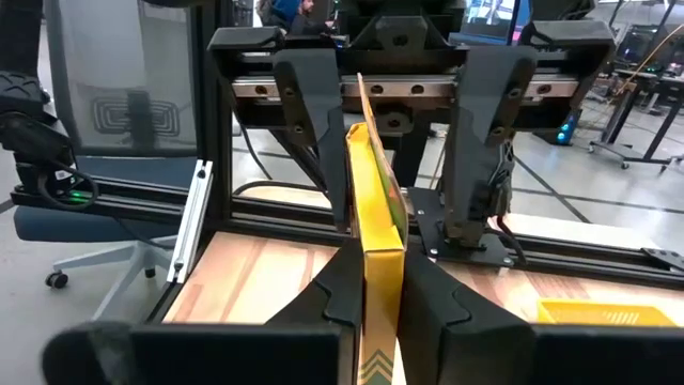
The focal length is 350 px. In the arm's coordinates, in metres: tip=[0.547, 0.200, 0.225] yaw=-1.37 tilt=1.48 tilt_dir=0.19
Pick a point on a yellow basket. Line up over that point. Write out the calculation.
Yellow basket: pixel (559, 310)
Spot straight below the gripper: (375, 252)
Error right in the picture ≈ 0.250 m
Error up in the picture ≈ 0.195 m, ignoring height (the point only appears below the landing spot because of the viewpoint)
Picture right, in the arm's axes = (cos(yaw), sin(yaw)) = (cos(-1.37), sin(-1.37)) = (0.199, -0.980)
Picture up, in the arm's axes = (-sin(yaw), cos(yaw)) = (0.980, 0.199)
Move = error right × picture right + error up × picture up = 0.250 × (0.199, -0.980) + 0.195 × (0.980, 0.199) = (0.241, -0.206) m
New position = tip + move = (0.547, 0.200) + (0.241, -0.206) = (0.788, -0.006) m
Length of the move = √(0.241² + (-0.206)²) = 0.317 m
Lined up before the move (within 0.02 m)? 0.317 ≥ 0.02, so no
